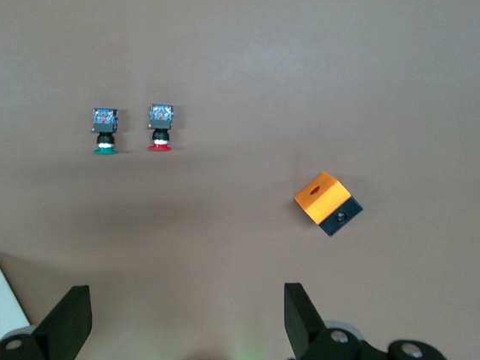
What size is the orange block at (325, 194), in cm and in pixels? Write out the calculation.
Physical span ≈ 7.0 cm
Edges: (306, 211), (339, 182)
Apparent span = √((339 - 306)² + (211 - 182)²) = 44 px
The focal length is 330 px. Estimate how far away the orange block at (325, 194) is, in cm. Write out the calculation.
Depth = focal length × physical span / apparent span = 330 × 7.0 / 44 = 52.5 cm
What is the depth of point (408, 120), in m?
0.57
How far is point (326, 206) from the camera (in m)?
0.53
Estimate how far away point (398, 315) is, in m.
0.65
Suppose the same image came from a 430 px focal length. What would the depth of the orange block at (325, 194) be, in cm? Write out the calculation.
Depth = focal length × physical span / apparent span = 430 × 7.0 / 44 = 68.4 cm
